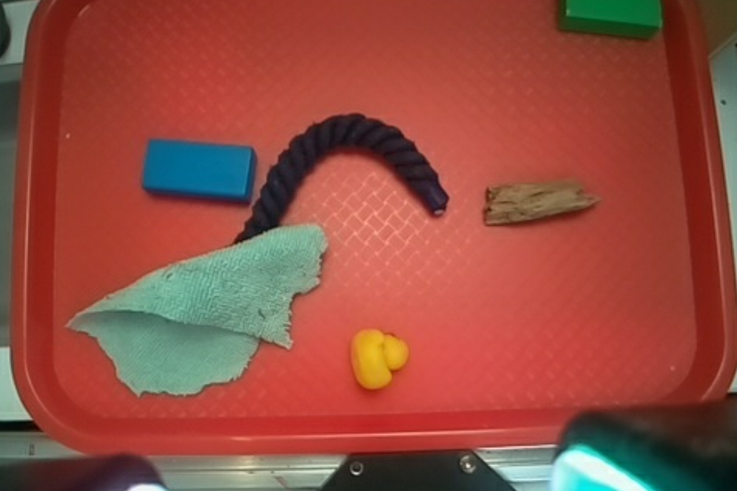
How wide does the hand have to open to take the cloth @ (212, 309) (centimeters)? 7.4 centimeters
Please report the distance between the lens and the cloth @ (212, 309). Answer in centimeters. 29.2 centimeters
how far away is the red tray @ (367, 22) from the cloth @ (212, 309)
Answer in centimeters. 20.4 centimeters
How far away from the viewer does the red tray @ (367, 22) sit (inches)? 12.6 inches
